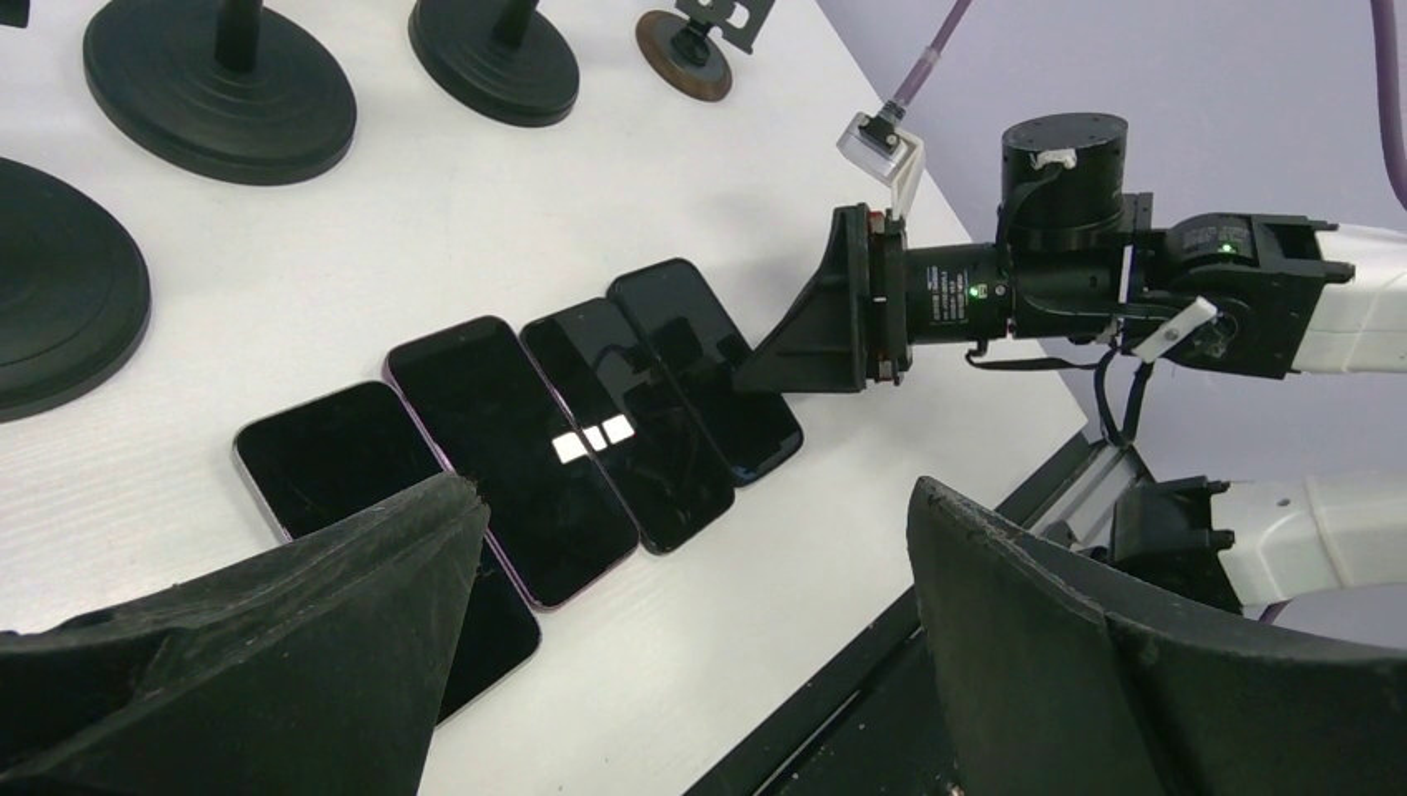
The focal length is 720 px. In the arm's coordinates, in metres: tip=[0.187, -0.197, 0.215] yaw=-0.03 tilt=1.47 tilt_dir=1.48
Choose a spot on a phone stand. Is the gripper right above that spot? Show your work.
Phone stand: at (218, 83)
Where the gripper would land: (428, 668)
Error right in the image ~ -0.159 m
Error up in the image ~ 0.243 m
Image right, in the arm's axes = (cos(yaw), sin(yaw)) = (cos(-0.03), sin(-0.03)) = (1.000, -0.030)
Image up, in the arm's axes = (-sin(yaw), cos(yaw)) = (0.030, 1.000)
Move = error right * image right + error up * image up = -0.159 * (1.000, -0.030) + 0.243 * (0.030, 1.000) = (-0.152, 0.248) m
Target = tip + move = (0.187, -0.197) + (-0.152, 0.248) = (0.035, 0.051) m
Distance to move = sqrt((-0.152)**2 + 0.248**2) = 0.291 m
Lined up (within 0.02 m)? 0.291 >= 0.02, so no
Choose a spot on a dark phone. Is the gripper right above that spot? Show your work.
Dark phone: at (666, 299)
Where the gripper would land: (428, 668)
Error right in the image ~ 0.094 m
Error up in the image ~ 0.237 m
Image right, in the arm's axes = (cos(yaw), sin(yaw)) = (cos(-0.03), sin(-0.03)) = (1.000, -0.030)
Image up, in the arm's axes = (-sin(yaw), cos(yaw)) = (0.030, 1.000)
Move = error right * image right + error up * image up = 0.094 * (1.000, -0.030) + 0.237 * (0.030, 1.000) = (0.101, 0.234) m
Target = tip + move = (0.187, -0.197) + (0.101, 0.234) = (0.288, 0.037) m
Distance to move = sqrt(0.101**2 + 0.234**2) = 0.255 m
Lined up (within 0.02 m)? 0.255 >= 0.02, so no
